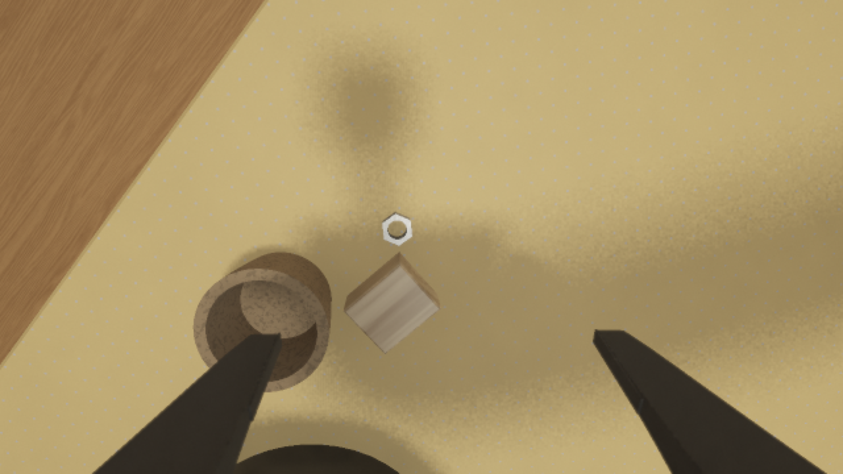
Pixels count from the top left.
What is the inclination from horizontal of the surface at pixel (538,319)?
0°
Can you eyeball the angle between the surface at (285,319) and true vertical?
90°
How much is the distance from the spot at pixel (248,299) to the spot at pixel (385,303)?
6.6 cm
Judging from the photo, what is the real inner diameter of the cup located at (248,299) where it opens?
4.4 cm
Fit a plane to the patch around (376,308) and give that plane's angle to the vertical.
90°
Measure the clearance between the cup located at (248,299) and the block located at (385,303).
0.5 cm
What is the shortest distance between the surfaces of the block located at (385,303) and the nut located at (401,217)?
0.4 cm
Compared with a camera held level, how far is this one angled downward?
77°
